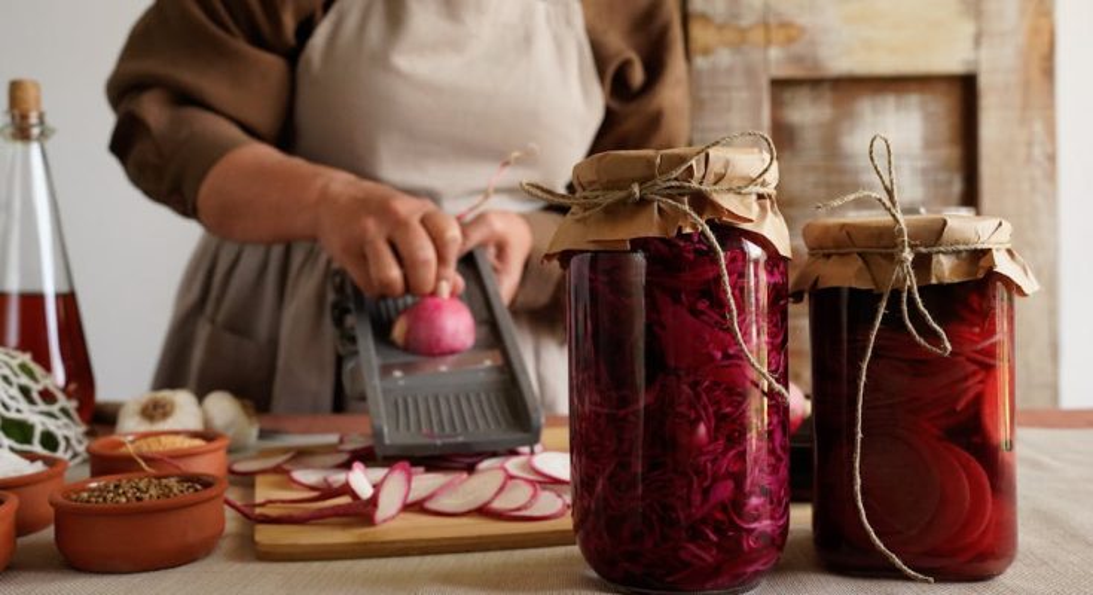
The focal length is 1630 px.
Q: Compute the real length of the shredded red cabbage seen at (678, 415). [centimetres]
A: 17.2
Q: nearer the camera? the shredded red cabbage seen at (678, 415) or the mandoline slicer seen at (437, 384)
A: shredded red cabbage
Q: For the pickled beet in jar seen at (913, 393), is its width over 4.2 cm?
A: yes
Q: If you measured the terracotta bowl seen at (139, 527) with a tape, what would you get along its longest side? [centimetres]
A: 9.4
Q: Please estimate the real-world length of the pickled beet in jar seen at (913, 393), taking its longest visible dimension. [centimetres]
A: 18.1
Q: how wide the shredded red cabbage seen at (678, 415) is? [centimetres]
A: 10.6
